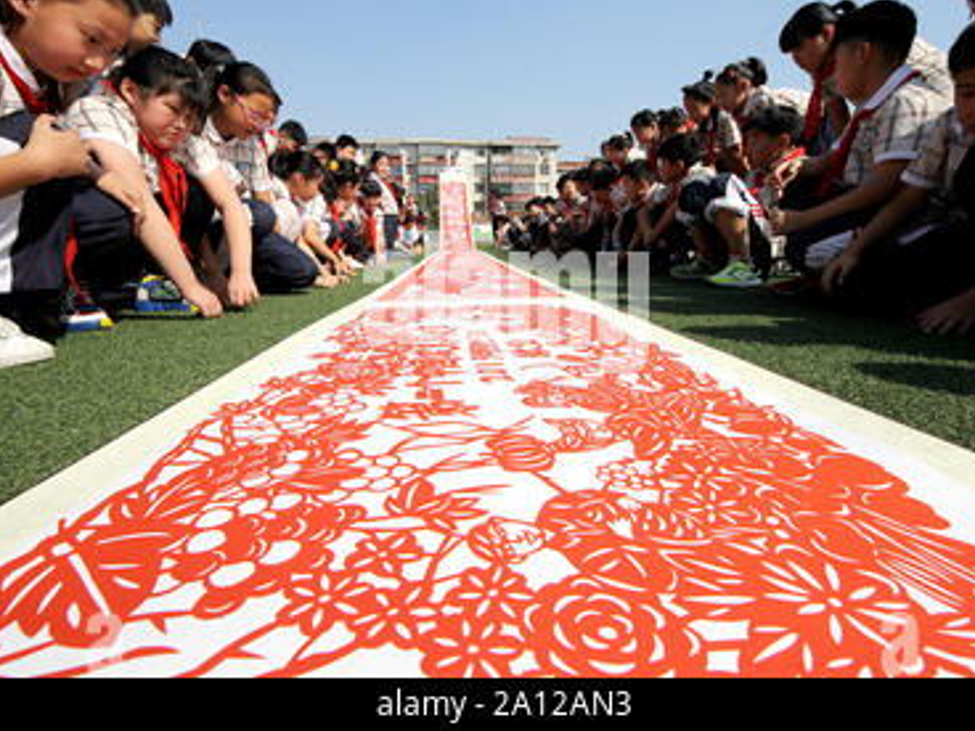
Camera-to-child located at <865, 136> range? -> 1.74 meters.
